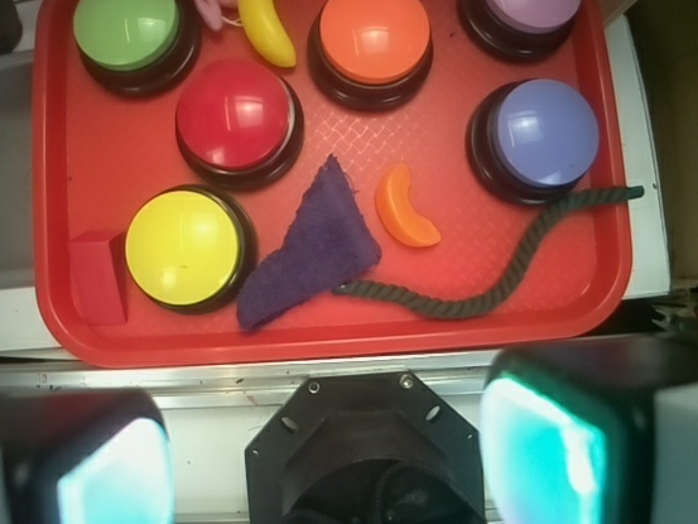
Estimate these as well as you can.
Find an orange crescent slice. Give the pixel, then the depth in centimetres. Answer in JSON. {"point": [404, 208], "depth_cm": 28.4}
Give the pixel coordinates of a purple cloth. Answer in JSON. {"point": [314, 248]}
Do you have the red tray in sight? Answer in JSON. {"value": true}
